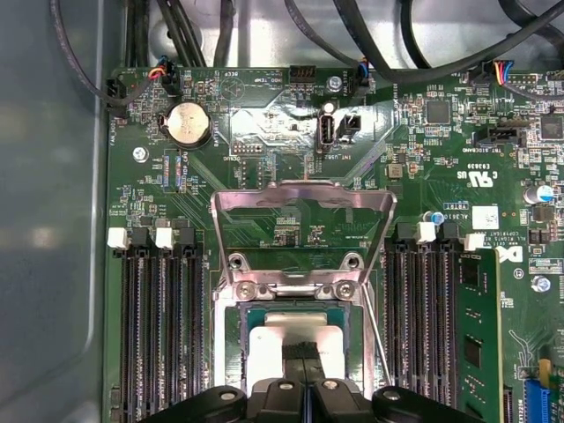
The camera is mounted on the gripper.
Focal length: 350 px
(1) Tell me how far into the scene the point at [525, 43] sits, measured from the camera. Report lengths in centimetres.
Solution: 18.8 centimetres.
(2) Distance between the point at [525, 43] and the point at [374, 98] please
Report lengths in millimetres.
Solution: 94 millimetres.
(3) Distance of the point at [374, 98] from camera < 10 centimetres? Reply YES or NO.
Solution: NO.
